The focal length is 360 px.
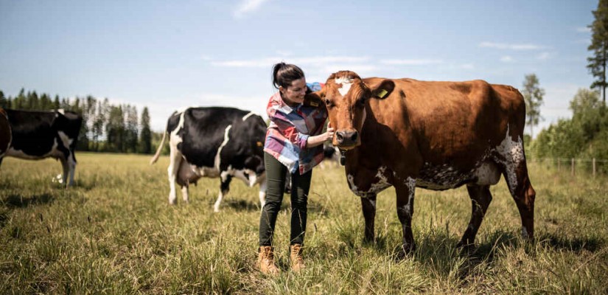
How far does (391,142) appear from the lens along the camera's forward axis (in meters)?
3.70

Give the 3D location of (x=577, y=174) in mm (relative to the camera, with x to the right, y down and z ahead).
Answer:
(10121, 996, 13477)

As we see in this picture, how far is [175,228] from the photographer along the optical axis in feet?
15.5

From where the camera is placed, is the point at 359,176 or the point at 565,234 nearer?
the point at 359,176

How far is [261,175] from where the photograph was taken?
292 inches

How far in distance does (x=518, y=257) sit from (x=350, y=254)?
180cm

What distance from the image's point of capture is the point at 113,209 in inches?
258

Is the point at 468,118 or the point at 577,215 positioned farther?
the point at 577,215

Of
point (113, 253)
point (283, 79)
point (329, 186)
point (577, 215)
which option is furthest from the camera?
point (329, 186)

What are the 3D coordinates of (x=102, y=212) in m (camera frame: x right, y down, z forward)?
(-3.40, 1.09, 6.14)

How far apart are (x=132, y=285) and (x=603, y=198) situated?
8.50 m

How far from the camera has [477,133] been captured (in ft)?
13.7

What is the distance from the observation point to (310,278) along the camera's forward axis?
3055 millimetres

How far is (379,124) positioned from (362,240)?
4.25 feet

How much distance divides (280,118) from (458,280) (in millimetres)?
2189

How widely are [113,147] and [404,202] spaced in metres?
86.9

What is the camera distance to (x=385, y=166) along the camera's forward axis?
377 centimetres

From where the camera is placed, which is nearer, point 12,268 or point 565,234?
point 12,268

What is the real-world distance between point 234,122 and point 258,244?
4.17 meters

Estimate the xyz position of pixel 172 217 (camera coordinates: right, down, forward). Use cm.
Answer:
(-213, 113, 589)

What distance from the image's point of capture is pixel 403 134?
12.3ft

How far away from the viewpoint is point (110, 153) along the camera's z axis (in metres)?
72.2

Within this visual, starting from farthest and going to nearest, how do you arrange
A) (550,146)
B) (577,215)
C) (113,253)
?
(550,146)
(577,215)
(113,253)
